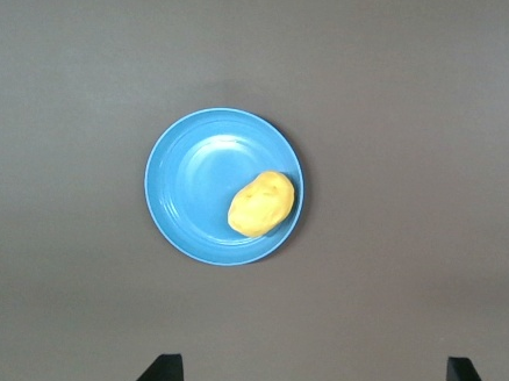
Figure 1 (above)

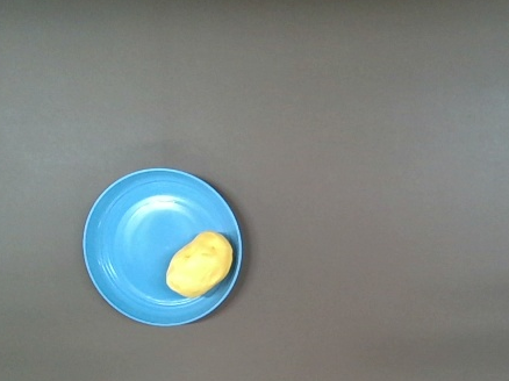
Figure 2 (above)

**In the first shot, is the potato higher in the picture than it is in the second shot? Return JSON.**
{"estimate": "yes"}

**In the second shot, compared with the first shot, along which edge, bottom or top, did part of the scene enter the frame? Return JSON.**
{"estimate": "top"}

